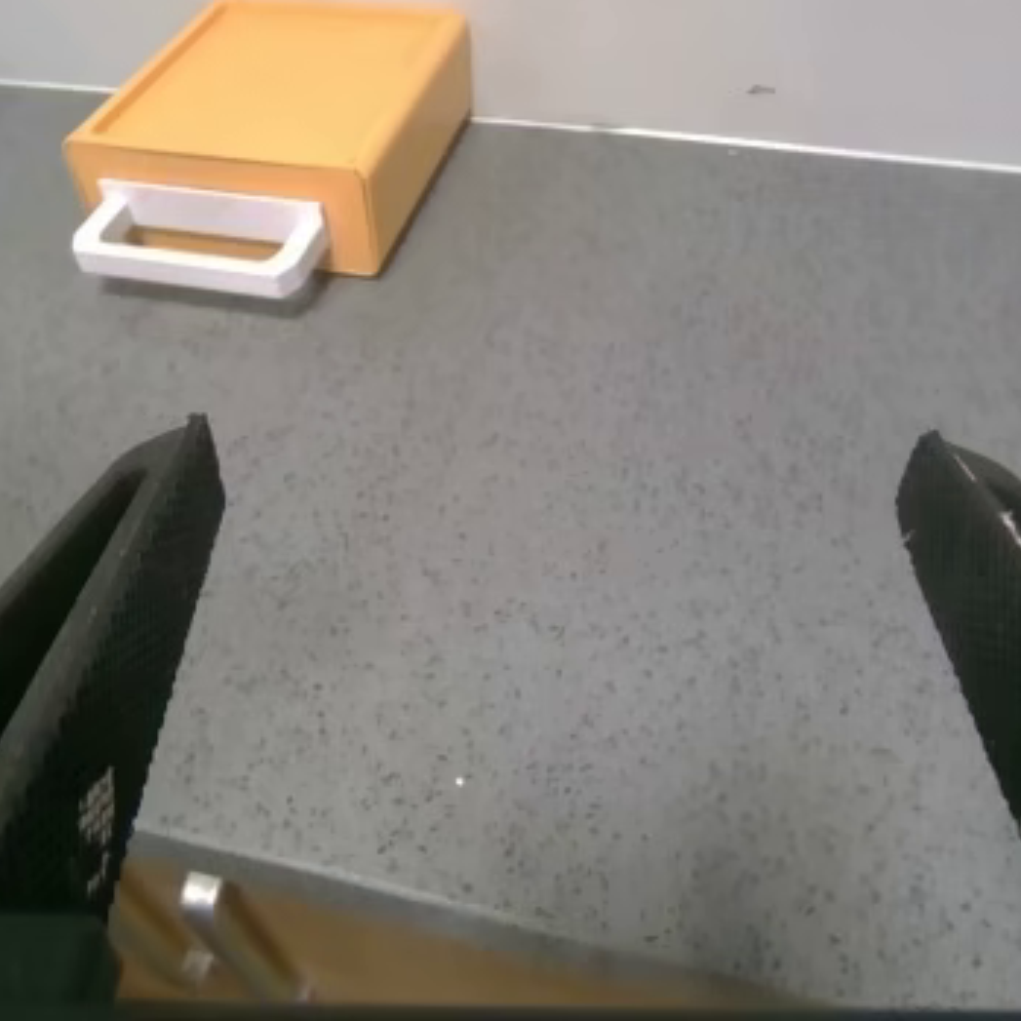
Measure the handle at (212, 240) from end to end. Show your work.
Actual span ≈ 15.2 cm
Endpoints: (81, 226), (322, 253)
Span in the image = √((322 - 81)² + (253 - 226)²) = 243 px
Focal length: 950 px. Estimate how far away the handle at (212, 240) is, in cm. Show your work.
Distance from the camera = focal length × actual span / span in the image = 950 × 15.2 / 243 = 59.4 cm
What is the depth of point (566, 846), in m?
0.357
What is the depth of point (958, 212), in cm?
61.3
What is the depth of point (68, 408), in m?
0.532
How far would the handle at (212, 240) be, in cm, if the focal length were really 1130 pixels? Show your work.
Distance from the camera = focal length × actual span / span in the image = 1130 × 15.2 / 243 = 70.7 cm
